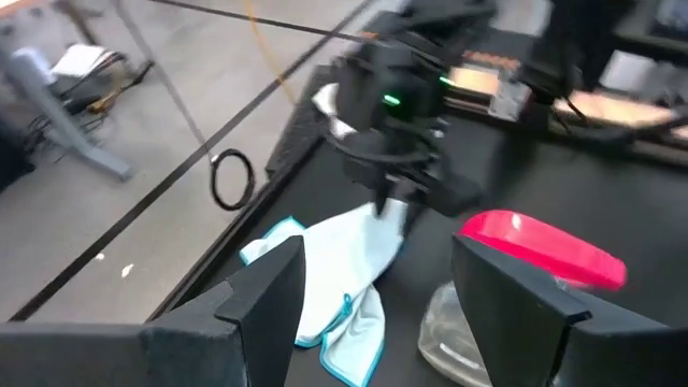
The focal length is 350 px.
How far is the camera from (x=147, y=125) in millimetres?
2250

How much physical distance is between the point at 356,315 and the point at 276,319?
1.319ft

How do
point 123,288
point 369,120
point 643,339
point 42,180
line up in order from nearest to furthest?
point 643,339
point 369,120
point 123,288
point 42,180

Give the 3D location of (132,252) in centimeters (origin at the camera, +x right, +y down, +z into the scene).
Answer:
(-98.8, 25.4, 159.5)

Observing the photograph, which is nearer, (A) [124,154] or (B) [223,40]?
(A) [124,154]

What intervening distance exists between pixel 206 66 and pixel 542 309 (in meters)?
3.060

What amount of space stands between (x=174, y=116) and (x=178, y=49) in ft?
3.206

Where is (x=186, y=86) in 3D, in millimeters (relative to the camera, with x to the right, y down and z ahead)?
(-1171, -807, 2529)

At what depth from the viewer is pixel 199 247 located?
1581mm

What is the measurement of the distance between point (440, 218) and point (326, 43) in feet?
8.584

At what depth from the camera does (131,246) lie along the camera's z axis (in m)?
1.615

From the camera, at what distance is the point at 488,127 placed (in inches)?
27.50

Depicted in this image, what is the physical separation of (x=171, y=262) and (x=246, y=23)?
2491mm

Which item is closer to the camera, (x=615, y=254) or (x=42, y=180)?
(x=615, y=254)

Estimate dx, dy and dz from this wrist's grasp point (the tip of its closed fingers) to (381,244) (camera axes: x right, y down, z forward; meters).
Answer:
(0.040, 0.050, 0.398)

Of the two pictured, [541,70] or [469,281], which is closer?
[469,281]

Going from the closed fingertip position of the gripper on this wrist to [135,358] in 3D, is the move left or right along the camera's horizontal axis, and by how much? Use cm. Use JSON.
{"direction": "left", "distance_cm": 3.1}

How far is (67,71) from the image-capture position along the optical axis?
2357 millimetres

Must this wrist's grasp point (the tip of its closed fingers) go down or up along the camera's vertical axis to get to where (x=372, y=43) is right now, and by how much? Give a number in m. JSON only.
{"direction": "up", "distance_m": 0.150}

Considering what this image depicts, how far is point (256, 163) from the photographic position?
1942 millimetres

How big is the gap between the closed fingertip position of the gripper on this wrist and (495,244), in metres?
0.146

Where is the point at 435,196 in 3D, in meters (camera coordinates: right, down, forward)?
(0.093, -0.001, 0.363)

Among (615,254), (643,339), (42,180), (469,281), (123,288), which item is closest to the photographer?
(643,339)

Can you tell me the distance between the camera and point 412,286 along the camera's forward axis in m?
0.490

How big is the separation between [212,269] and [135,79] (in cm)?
269.4

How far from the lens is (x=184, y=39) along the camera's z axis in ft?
9.960

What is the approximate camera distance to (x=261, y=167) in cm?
192.4
